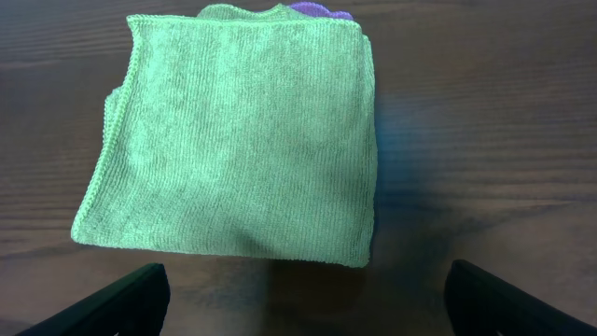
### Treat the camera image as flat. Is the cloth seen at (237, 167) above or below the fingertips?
Above

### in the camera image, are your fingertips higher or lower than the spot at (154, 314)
Higher

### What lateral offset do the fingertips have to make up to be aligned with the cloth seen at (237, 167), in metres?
Left: 0.032 m

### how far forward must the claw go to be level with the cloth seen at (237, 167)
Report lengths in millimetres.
Approximately 71 mm

